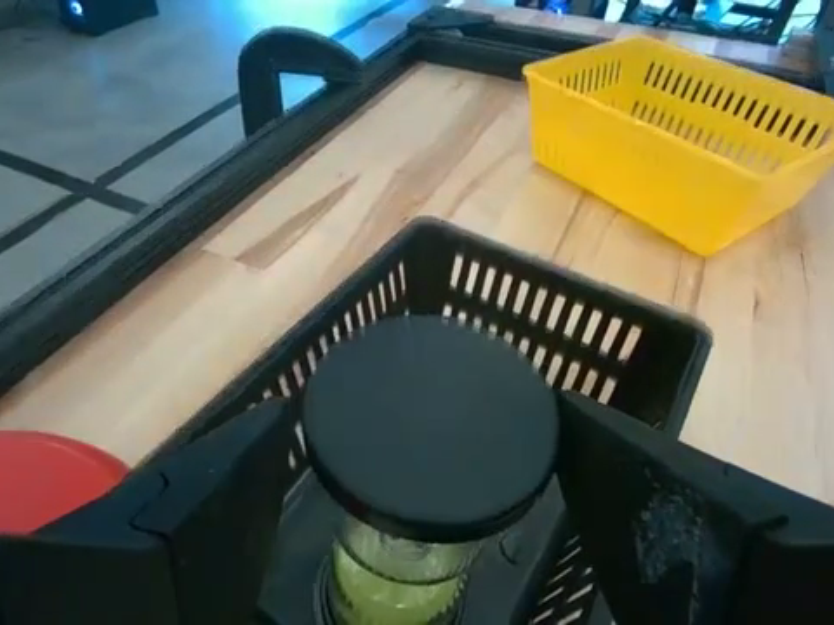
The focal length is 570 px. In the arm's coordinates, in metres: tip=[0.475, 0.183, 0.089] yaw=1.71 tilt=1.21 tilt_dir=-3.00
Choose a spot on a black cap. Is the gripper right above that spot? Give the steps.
Black cap: pixel (424, 426)
Going straight down, the gripper lands at: (427, 416)
Error right in the image ≈ -0.002 m
Error up in the image ≈ -0.010 m
Image right, in the arm's axes = (cos(yaw), sin(yaw)) = (cos(1.71), sin(1.71)) = (-0.139, 0.990)
Image up, in the arm's axes = (-sin(yaw), cos(yaw)) = (-0.990, -0.139)
Move = error right * image right + error up * image up = -0.002 * (-0.139, 0.990) + (-0.010) * (-0.990, -0.139) = (0.010, -0.001) m
New position = tip + move = (0.475, 0.183) + (0.010, -0.001) = (0.485, 0.182) m
Distance to move = sqrt(0.010^2 + (-0.001)^2) = 0.010 m
Lined up (within 0.02 m)? 0.010 < 0.02, so yes
